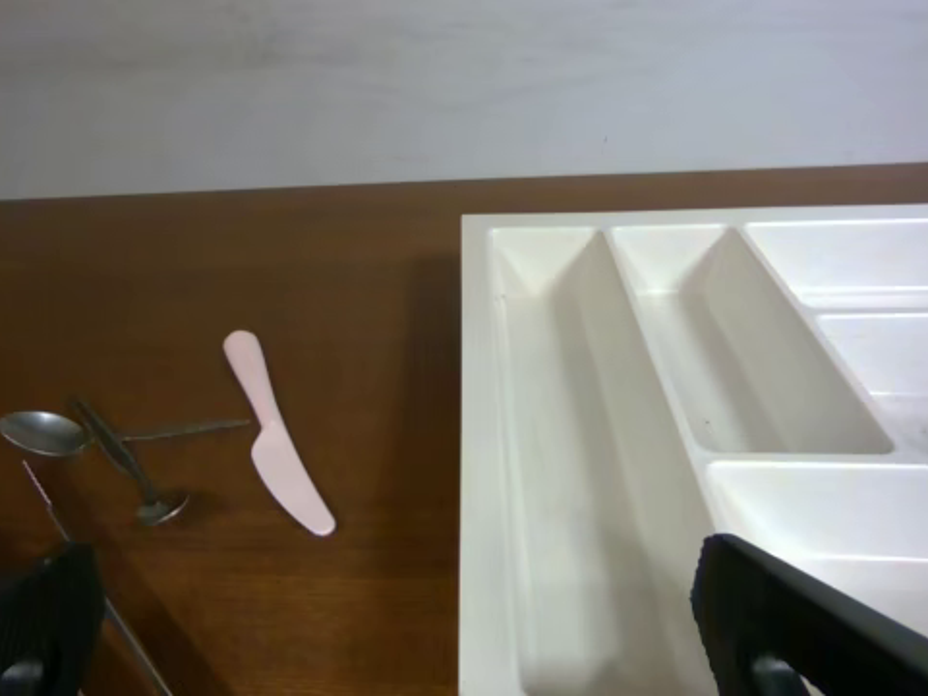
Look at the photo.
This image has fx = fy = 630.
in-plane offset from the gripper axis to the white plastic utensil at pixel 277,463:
2.5 inches left; 4.8 inches down
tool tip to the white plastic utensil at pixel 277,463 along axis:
7.6 inches
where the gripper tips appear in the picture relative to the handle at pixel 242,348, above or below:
below
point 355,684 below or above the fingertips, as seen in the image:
below
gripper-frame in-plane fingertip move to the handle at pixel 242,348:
4.1 inches left; 4.1 inches down
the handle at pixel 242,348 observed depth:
15.9 inches
